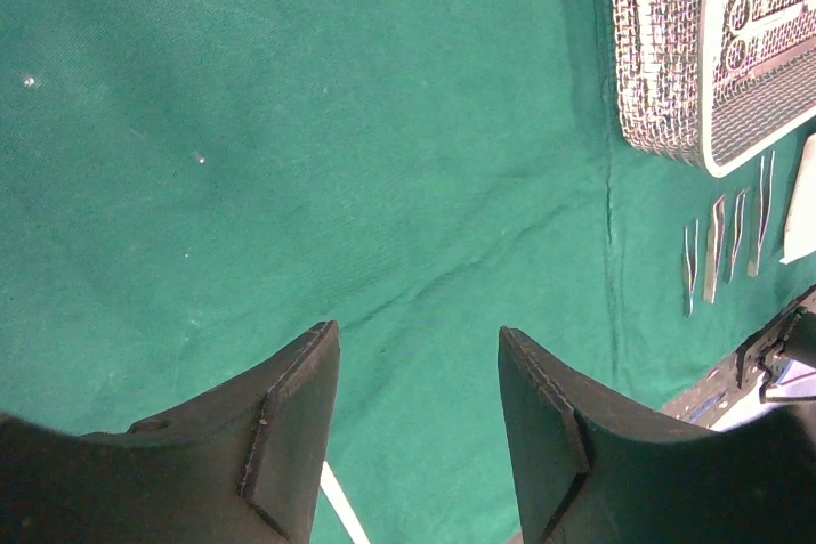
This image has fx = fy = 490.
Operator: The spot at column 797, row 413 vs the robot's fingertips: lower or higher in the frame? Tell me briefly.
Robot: In the frame, the spot at column 797, row 413 appears lower than the robot's fingertips.
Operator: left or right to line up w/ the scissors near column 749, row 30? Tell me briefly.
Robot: For the scissors near column 749, row 30, it's right.
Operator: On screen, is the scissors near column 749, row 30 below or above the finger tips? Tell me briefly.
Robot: The scissors near column 749, row 30 appears above the finger tips in the picture.
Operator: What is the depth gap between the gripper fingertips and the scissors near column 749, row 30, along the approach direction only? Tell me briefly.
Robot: Roughly 29.3 centimeters ahead of the tips.
